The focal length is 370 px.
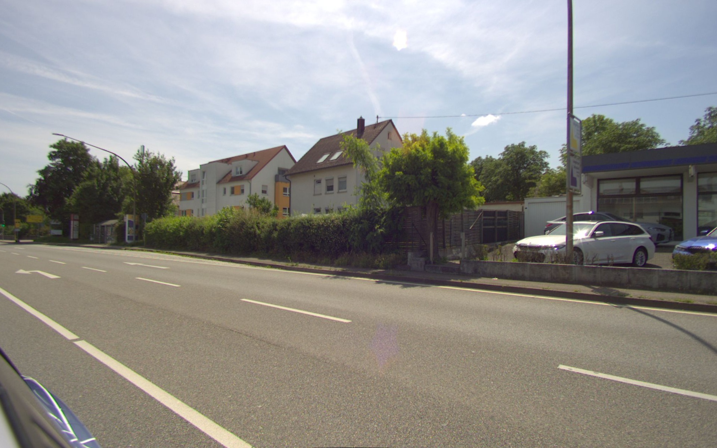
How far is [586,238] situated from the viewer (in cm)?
1067

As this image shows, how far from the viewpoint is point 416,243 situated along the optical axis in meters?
12.7

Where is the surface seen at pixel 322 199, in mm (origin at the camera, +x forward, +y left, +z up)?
(36893, 3059, 2181)

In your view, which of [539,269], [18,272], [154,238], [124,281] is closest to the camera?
[539,269]

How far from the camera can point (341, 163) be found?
34.5 m

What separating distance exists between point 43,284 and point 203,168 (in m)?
49.2

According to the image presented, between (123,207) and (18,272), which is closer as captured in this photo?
(18,272)

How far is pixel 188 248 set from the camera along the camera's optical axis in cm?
2717

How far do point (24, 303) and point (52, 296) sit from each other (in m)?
0.79

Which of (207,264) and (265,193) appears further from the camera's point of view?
(265,193)

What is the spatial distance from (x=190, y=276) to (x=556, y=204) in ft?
58.2

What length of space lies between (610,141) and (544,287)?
36581 mm

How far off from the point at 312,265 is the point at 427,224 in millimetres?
4537

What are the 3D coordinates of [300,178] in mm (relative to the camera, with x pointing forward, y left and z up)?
(39646, 5631, 4606)

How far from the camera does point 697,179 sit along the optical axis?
1591cm

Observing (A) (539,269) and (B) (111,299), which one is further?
(A) (539,269)

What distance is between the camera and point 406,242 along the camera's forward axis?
12.9 metres

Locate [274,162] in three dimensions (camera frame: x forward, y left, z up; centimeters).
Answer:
(5276, 1114, 823)

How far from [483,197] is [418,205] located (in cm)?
208

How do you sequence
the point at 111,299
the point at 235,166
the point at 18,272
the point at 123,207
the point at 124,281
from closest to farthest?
1. the point at 111,299
2. the point at 124,281
3. the point at 18,272
4. the point at 123,207
5. the point at 235,166

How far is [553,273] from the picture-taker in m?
8.91

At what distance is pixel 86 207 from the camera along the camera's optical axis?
143ft

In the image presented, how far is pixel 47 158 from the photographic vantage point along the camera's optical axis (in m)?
52.5
